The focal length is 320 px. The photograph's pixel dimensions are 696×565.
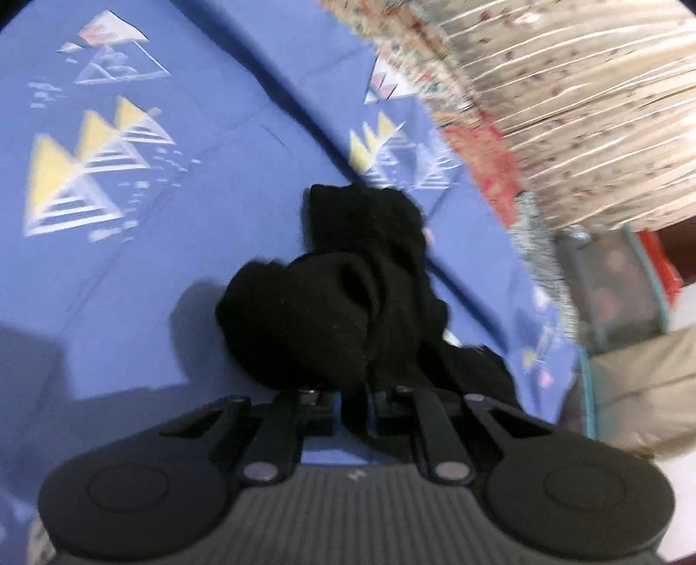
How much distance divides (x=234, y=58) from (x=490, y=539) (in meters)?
0.45

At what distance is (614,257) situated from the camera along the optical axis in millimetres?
1009

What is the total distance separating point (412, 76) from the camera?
1.389 feet

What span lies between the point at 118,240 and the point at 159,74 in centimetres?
17.9

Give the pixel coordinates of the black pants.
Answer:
[348,313]

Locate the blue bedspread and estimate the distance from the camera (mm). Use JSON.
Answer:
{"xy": [144, 278], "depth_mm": 178}

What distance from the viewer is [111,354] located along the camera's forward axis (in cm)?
14.9

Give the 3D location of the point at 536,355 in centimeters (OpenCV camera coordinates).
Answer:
(44.2, 14.2, 70.1)

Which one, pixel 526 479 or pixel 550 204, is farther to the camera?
pixel 550 204

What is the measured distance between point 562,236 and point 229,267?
144.1cm

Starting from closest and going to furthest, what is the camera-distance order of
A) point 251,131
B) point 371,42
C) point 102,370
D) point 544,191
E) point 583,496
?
1. point 583,496
2. point 102,370
3. point 251,131
4. point 371,42
5. point 544,191

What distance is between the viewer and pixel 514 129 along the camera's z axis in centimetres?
102.5

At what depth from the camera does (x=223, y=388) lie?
0.671 ft

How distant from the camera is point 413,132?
43.0cm

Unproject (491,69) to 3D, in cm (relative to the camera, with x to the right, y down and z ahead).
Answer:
(48.7, -82.3, 87.3)

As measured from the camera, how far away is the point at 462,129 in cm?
51.5

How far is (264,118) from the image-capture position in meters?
0.31

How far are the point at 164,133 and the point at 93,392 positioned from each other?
20.4cm

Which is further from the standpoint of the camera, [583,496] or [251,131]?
[251,131]
